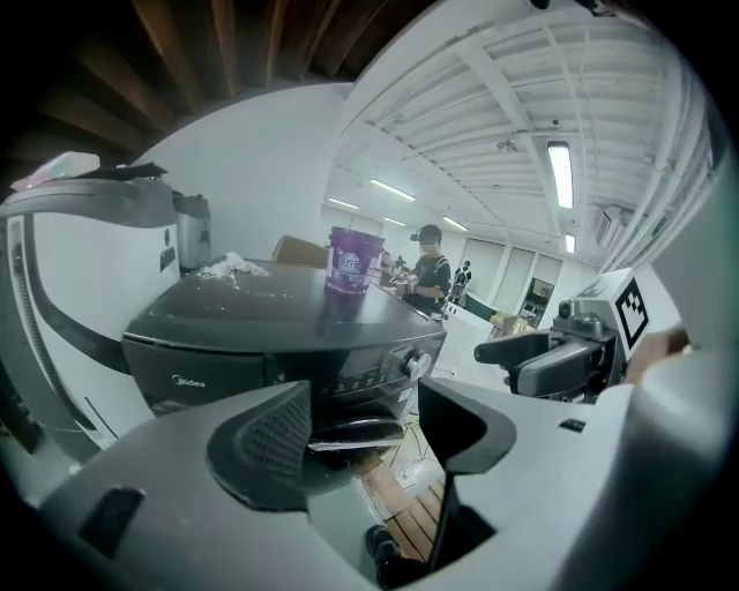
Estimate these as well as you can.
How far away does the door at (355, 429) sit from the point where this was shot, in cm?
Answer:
It's 27.2cm away.
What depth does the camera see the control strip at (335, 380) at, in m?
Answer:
Estimated at 0.247m.
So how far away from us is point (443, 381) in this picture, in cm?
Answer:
Depth: 7.9cm.
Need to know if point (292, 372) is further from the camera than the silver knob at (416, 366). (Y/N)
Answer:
N
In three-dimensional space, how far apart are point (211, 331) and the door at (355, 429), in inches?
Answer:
Close to 11.1in.
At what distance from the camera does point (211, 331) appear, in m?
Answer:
Close to 0.180m.
